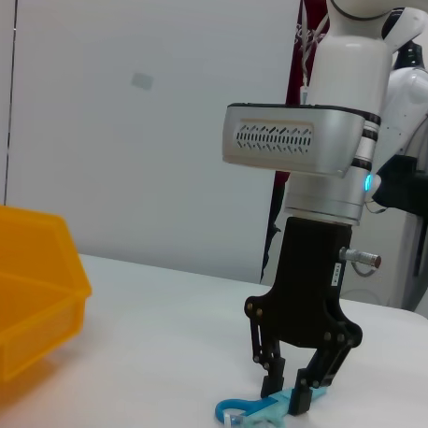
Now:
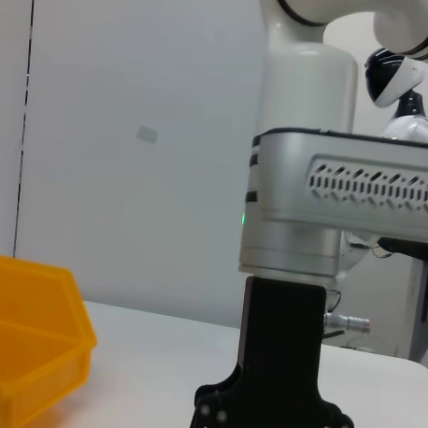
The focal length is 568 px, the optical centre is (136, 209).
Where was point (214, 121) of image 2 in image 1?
[212, 66]
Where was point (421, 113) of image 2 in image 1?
[421, 65]
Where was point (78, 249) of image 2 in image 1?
[71, 200]
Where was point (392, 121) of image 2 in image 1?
[392, 74]
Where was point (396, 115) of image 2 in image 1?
[395, 67]
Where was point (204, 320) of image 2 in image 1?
[199, 272]
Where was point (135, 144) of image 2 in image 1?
[129, 90]
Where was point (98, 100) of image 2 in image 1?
[91, 43]
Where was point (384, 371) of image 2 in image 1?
[382, 322]
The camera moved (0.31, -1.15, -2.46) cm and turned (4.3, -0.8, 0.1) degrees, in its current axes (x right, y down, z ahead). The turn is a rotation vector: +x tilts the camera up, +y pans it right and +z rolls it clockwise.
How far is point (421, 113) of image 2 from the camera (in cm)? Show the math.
Match in image 1: (421, 65)
Lens distortion: small
Without the rotation = (421, 65) rotated by (-4.3, 0.8, -0.1) degrees = (426, 108)
Parallax in x = 426 − 421 = 5 px, too small to triangulate
Estimated depth ≈ 195.0 cm
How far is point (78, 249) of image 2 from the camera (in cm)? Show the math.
Match in image 1: (71, 200)
Lens distortion: small
Without the rotation = (71, 200) rotated by (-4.3, 0.8, -0.1) degrees = (79, 243)
Parallax in y = 243 − 249 = -6 px, too small to triangulate
Estimated depth ≈ 88.5 cm
